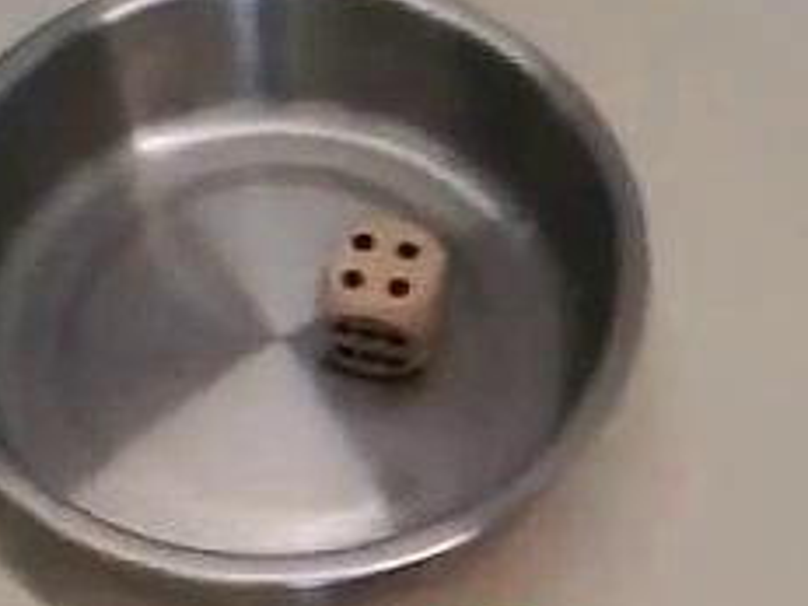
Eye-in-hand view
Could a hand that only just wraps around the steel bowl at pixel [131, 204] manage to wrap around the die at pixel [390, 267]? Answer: yes
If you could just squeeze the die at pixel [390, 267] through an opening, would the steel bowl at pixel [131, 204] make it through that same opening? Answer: no
